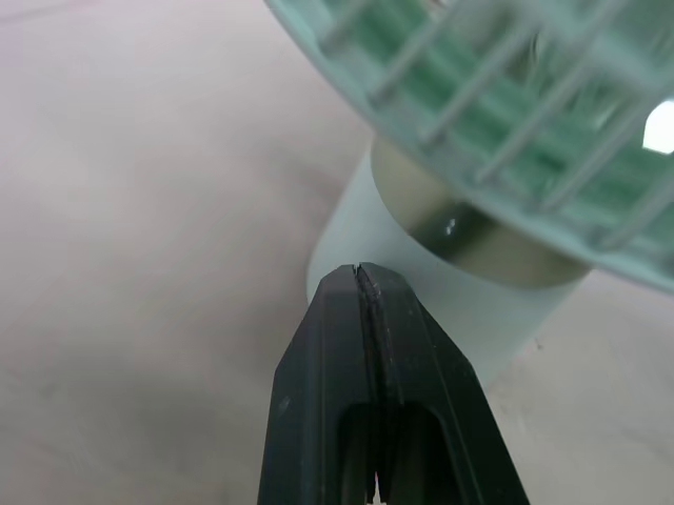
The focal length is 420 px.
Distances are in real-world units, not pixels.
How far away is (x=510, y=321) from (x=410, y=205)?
1.68 inches

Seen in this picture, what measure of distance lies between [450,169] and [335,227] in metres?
0.06

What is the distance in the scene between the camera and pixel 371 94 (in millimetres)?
61

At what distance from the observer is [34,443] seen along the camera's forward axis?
0.323 ft

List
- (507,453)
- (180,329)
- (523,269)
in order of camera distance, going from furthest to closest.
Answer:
(180,329) → (523,269) → (507,453)

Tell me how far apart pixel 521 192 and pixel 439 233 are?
0.03m

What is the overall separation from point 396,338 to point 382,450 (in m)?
0.02

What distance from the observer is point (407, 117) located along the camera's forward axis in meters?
0.06

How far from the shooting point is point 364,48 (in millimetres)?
60

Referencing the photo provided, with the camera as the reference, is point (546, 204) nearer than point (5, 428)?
Yes

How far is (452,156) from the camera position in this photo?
6.1 cm

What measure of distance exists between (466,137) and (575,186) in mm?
18

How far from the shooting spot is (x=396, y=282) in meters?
0.09

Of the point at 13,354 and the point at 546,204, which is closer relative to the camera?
the point at 546,204

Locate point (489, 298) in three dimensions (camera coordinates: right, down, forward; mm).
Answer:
(36, 11, 99)

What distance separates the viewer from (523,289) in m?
0.10

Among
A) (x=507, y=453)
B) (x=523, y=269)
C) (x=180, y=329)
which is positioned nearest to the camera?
(x=507, y=453)

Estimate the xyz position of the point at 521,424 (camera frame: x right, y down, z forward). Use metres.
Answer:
(0.062, 0.060, 0.140)

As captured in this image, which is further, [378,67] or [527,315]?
[527,315]

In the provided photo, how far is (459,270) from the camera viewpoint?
94 millimetres

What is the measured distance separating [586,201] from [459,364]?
31mm

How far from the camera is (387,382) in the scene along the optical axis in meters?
0.06

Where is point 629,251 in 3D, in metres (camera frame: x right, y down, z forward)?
(0.044, 0.000, 0.061)
